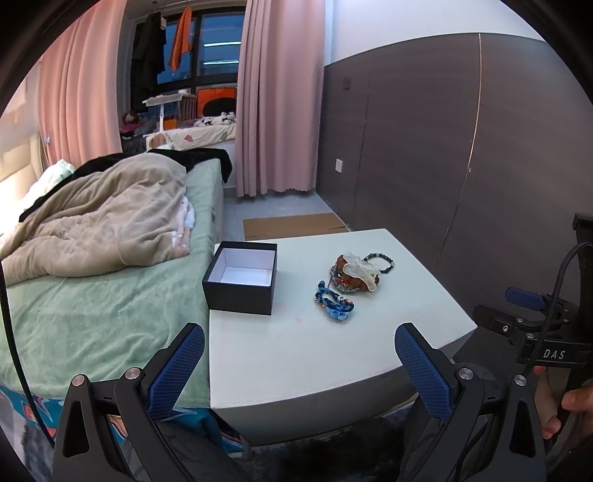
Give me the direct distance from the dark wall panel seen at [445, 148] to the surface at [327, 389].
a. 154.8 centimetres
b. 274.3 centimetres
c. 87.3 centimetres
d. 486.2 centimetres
c
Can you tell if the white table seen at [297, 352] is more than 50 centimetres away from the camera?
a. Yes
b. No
b
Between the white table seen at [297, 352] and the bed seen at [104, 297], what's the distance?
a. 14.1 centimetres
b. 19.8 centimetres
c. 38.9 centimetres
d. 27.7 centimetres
c
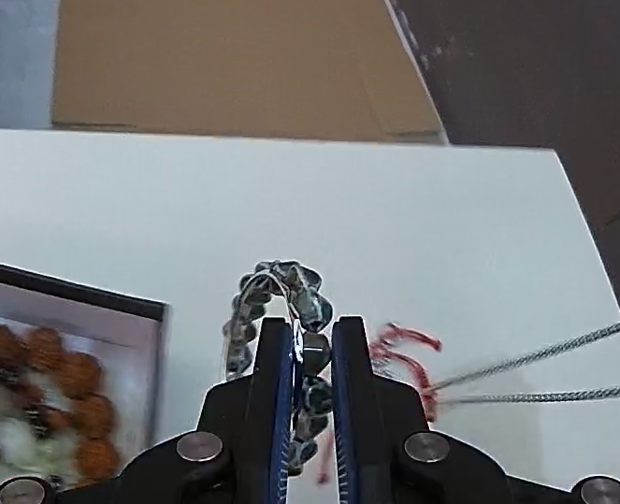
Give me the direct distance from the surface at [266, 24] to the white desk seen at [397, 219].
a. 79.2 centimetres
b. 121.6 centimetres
a
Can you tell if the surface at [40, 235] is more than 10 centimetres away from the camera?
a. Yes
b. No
a
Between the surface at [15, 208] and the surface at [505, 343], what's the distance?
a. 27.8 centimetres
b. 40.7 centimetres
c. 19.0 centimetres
a
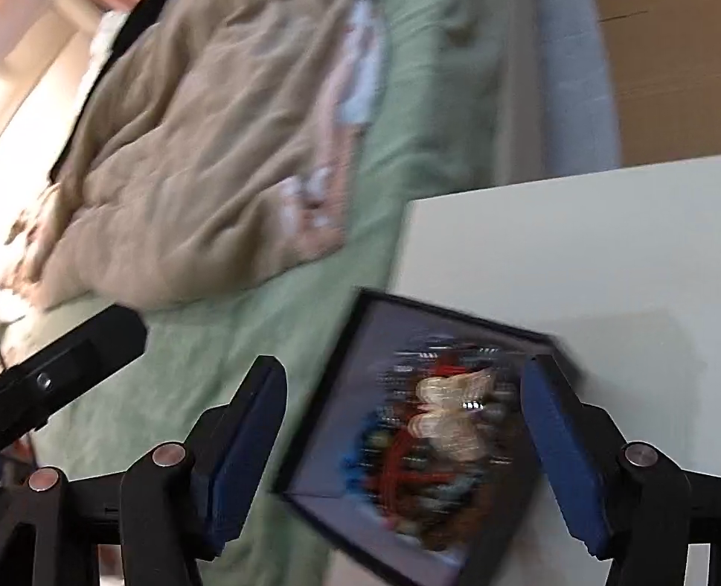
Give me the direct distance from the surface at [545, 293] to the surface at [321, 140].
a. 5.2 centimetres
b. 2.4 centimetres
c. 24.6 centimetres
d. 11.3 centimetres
c
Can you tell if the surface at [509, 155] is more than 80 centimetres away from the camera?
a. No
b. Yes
a
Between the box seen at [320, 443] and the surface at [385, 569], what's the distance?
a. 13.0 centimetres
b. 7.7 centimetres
b
